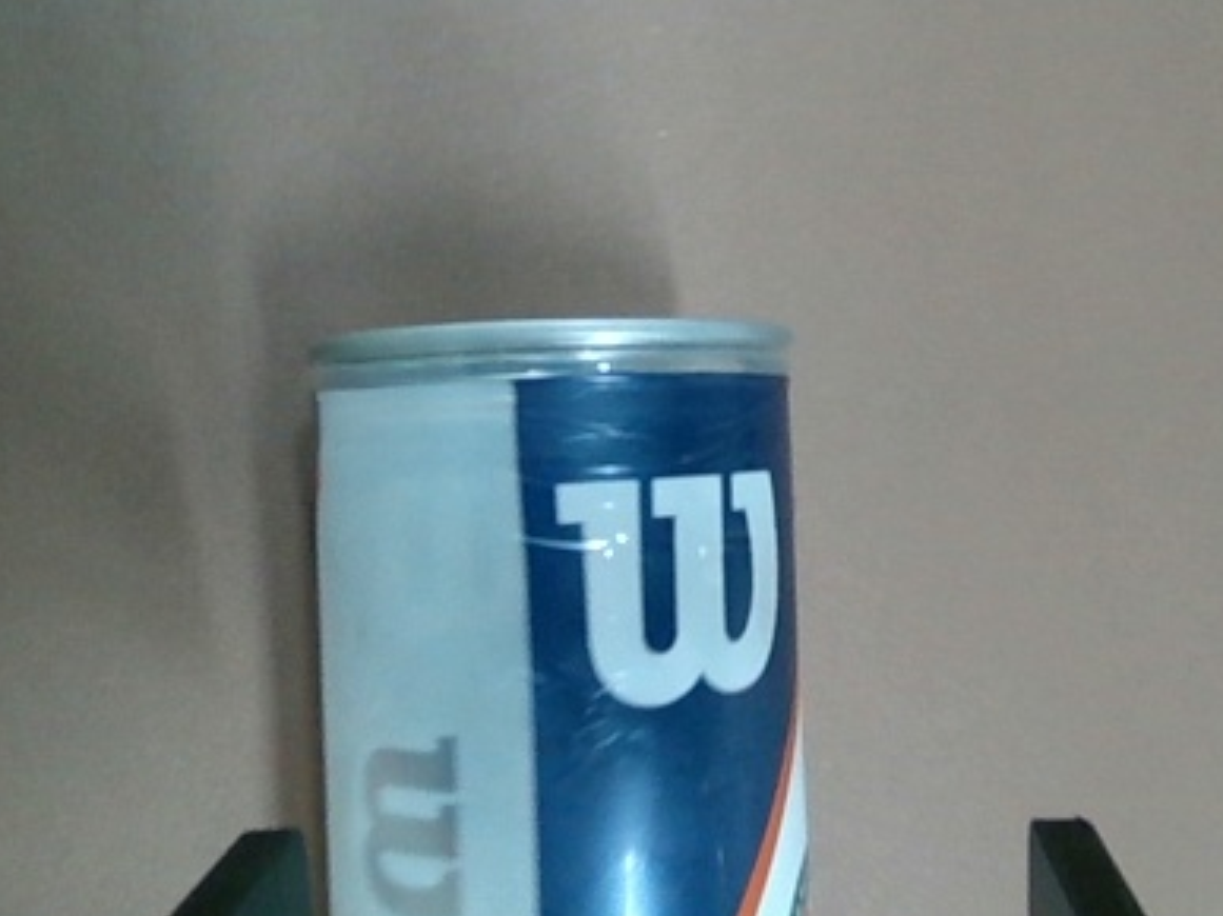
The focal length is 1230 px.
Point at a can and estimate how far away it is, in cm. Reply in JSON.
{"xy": [567, 835], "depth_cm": 14.9}
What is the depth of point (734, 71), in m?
0.244
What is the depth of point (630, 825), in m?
0.151
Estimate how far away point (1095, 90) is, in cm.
27.2
